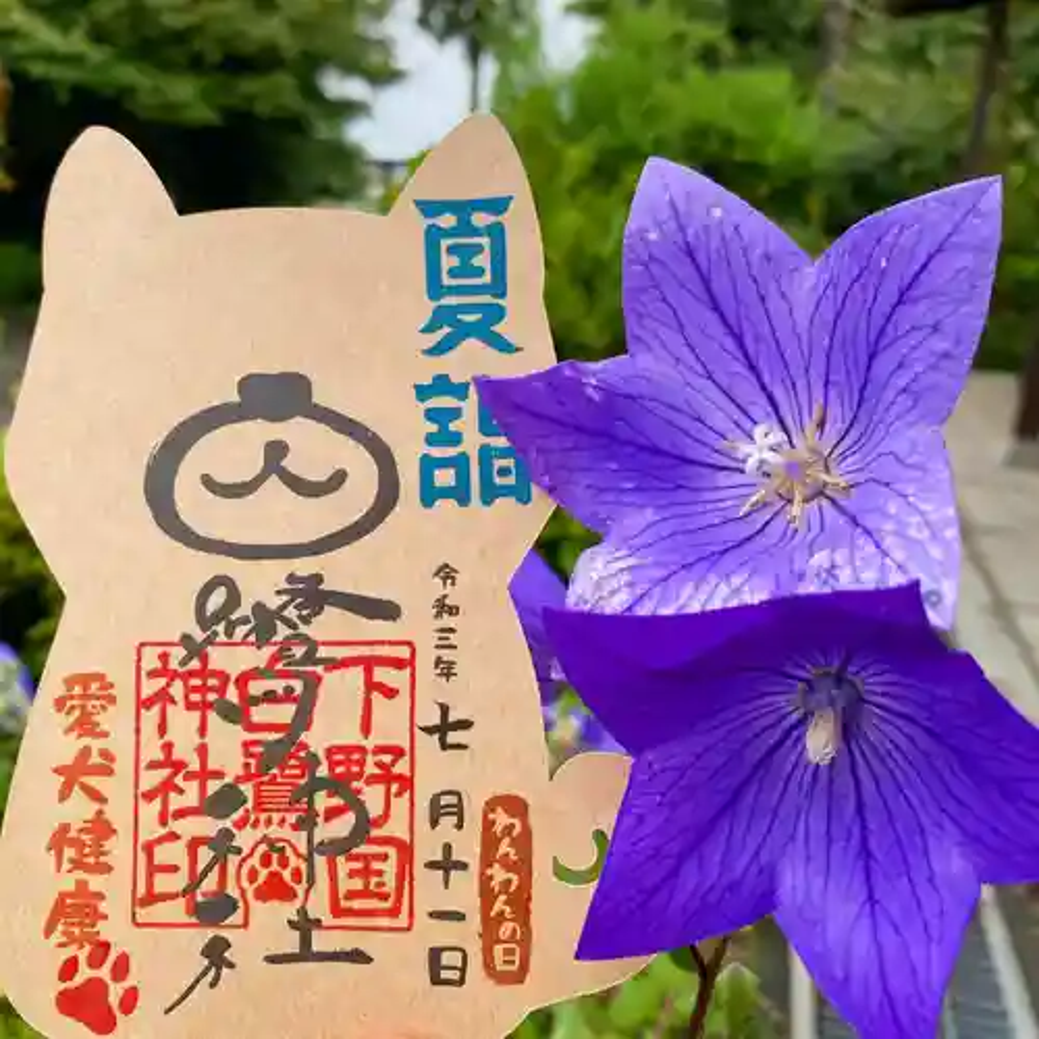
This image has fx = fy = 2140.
Please compare the flower center located at (790,468) and the red ink stamp located at (269,794) and say which is nearer to the camera. The flower center
Estimate how far the red ink stamp located at (269,794) lies from the purple balloon flower located at (767,402) in the physical scene. Answer in mm. 109 mm
how far between the point at (767,462) and the point at (491,688)
Answer in mm. 74 mm
Please report the distance between the lens and the purple balloon flower located at (767,402). Answer in mm. 304 mm
Which of the point at (767,462) and the point at (491,688) is at the greater distance from the camera? The point at (491,688)
Taking depth into account, what's the distance between the flower center located at (790,468) and the point at (329,884) in mm? 113 mm
Need the closer of the point at (329,884) and the point at (616,707) to the camera. The point at (616,707)
